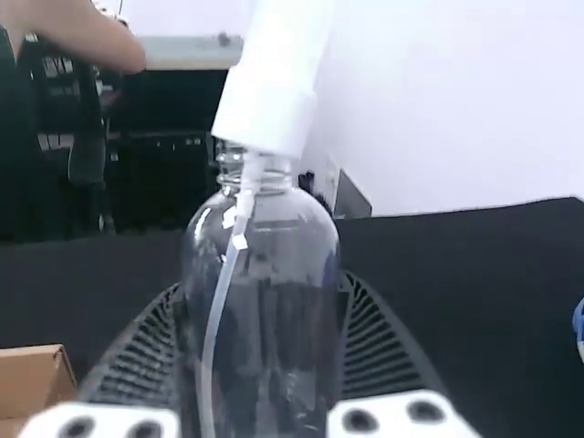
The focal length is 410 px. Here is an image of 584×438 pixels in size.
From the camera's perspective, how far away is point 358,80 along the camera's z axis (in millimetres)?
1051

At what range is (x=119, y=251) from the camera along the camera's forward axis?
0.381 m

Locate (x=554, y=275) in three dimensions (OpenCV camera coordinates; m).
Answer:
(0.229, 0.052, 0.356)

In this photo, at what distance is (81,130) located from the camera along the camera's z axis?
1088 mm

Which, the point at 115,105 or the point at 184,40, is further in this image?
the point at 184,40

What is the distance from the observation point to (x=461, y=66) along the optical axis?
0.684 m

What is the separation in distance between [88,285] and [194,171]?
1282mm

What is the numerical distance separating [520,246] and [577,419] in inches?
7.07

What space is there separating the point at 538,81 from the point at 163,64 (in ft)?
4.059

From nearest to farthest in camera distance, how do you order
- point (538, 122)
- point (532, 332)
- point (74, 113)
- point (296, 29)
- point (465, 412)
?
point (296, 29) → point (465, 412) → point (532, 332) → point (538, 122) → point (74, 113)

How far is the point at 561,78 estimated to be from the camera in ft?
1.706

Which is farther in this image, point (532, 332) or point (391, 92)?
point (391, 92)

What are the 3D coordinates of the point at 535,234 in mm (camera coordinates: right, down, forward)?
(244, 20, 409)

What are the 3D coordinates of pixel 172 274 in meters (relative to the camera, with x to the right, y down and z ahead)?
(-0.097, 0.051, 0.353)

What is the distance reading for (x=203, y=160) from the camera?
5.212 feet

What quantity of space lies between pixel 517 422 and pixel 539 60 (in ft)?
1.595

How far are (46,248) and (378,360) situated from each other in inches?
14.95

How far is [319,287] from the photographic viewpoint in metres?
0.112

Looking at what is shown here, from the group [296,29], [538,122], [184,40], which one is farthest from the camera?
[184,40]

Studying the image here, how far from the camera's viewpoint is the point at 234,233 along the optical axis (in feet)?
0.346

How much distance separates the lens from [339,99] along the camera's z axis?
118.0cm

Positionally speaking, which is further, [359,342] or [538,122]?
[538,122]

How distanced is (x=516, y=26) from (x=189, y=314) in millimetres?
640
